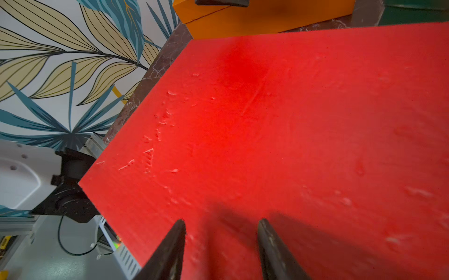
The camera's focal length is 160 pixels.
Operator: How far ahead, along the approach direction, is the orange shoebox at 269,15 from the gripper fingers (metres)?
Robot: 0.329m
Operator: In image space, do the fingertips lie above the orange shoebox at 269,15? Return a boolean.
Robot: false
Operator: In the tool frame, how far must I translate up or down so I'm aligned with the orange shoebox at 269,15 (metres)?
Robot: up by 0.152m
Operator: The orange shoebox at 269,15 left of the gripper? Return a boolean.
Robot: false
